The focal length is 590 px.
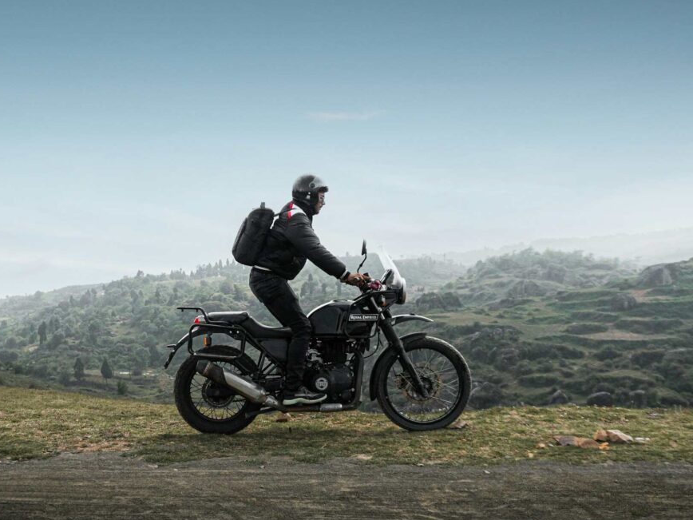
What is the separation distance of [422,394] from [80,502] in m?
4.99

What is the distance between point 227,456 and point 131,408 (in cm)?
529

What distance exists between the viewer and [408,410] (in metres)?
9.08

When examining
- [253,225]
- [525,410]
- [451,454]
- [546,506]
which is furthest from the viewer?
[525,410]

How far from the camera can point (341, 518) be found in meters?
5.26

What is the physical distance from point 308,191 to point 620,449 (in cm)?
552

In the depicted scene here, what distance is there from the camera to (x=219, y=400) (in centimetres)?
874

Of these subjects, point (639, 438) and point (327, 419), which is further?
point (327, 419)

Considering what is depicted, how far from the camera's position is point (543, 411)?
402 inches

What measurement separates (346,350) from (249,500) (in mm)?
3623

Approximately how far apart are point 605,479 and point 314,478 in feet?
10.3

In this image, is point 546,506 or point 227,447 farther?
point 227,447

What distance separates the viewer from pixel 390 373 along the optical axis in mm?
9093

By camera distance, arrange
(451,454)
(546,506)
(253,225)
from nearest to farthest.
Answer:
(546,506)
(451,454)
(253,225)

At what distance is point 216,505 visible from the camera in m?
5.57

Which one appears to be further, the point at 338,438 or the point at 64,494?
the point at 338,438

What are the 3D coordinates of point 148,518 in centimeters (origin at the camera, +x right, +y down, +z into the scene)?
(-176, 230, 526)

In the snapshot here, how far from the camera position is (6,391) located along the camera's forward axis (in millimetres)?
18391

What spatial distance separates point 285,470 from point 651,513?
3.71m

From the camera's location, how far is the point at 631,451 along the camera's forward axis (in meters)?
7.40

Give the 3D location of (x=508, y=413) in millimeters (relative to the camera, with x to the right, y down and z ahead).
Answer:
(2763, 2613, 10018)

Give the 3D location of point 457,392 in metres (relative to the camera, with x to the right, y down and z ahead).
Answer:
(1.70, 2.04, 9.06)

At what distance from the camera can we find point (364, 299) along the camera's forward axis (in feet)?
29.2
